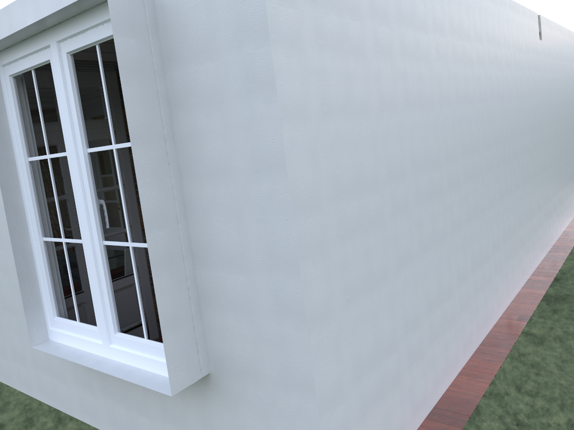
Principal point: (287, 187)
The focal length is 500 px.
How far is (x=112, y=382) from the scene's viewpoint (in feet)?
10.9

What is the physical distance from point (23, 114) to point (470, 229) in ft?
11.2

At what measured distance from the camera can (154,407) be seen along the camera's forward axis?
3.06m

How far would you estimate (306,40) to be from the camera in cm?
228

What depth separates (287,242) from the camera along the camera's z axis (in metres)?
2.19

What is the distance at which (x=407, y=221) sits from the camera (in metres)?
3.06

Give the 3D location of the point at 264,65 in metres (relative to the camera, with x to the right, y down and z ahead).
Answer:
(-0.10, -0.52, 2.11)

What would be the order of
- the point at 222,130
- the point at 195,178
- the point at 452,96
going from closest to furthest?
the point at 222,130 < the point at 195,178 < the point at 452,96

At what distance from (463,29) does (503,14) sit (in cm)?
130

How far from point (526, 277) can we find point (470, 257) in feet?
6.06

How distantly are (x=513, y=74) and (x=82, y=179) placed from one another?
441 centimetres

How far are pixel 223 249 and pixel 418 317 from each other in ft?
4.68

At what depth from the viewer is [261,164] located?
7.25 ft

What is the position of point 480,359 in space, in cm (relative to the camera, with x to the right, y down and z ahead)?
(149, 132, 382)

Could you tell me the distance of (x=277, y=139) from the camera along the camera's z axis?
7.00 feet

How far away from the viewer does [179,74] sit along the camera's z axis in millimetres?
2439

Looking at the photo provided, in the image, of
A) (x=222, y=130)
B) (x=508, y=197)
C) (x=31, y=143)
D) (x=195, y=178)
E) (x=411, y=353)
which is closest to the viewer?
(x=222, y=130)

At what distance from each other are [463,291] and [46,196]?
3.53 m

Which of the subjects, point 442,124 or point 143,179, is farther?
point 442,124

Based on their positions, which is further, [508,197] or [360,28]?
[508,197]

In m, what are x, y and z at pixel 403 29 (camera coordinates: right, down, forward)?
(0.73, -0.98, 3.10)

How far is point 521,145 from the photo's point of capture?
17.6 ft

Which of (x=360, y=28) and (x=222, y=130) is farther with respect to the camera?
(x=360, y=28)
